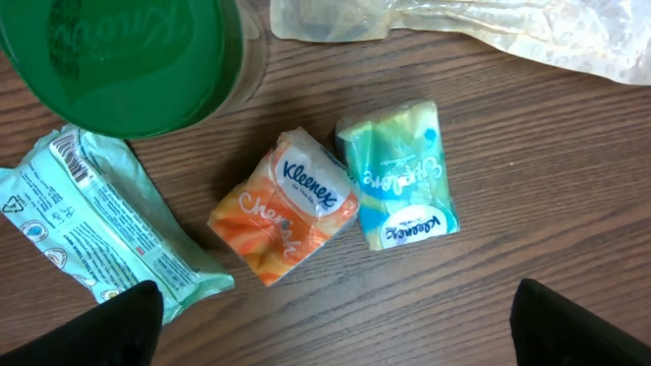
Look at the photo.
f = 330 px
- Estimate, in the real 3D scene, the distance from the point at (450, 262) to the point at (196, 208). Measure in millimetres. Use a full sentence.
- The distance from the point at (450, 262) to the point at (196, 208) is 165 millimetres.
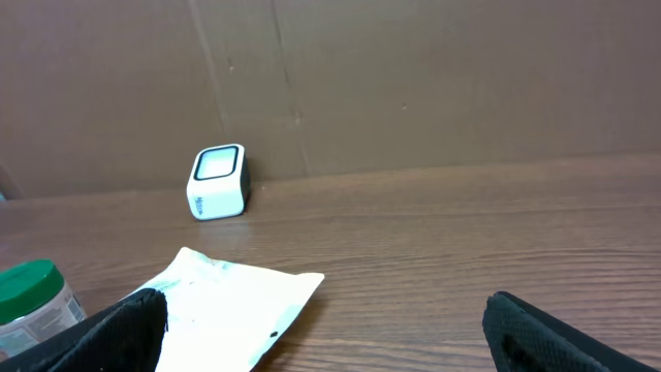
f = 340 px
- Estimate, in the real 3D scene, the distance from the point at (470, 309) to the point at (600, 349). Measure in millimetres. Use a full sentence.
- The distance from the point at (470, 309) to the point at (600, 349) is 275 millimetres.
